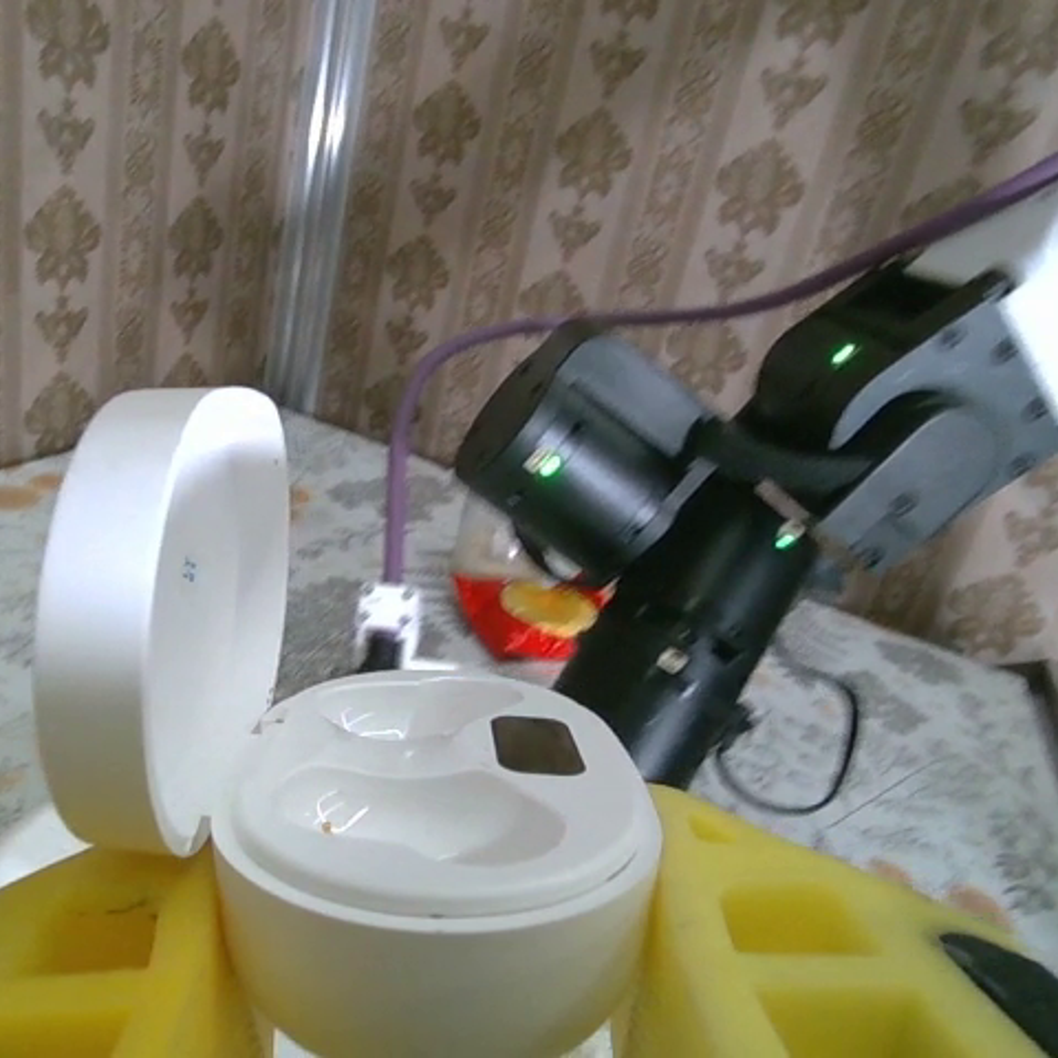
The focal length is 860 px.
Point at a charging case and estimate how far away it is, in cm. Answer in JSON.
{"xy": [435, 838], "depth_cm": 6.7}
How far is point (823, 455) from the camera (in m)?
0.258
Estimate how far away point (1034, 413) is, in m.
0.252
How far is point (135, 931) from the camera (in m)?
0.067
